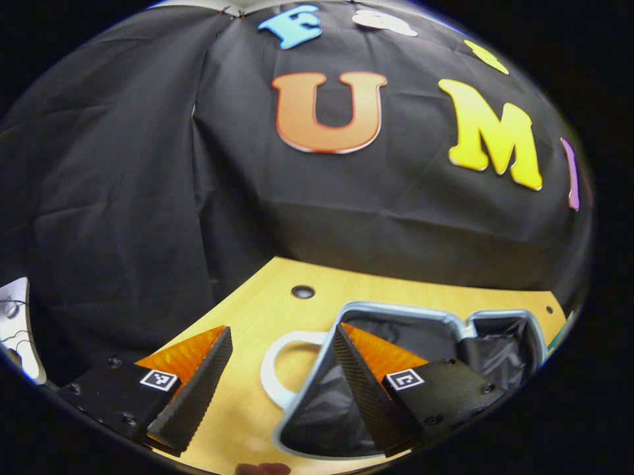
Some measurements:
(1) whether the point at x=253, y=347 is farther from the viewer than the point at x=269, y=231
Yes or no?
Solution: No
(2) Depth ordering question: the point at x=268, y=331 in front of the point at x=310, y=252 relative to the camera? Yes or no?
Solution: Yes
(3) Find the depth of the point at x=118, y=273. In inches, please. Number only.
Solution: 15.2
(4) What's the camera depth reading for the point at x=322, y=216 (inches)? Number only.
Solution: 20.1
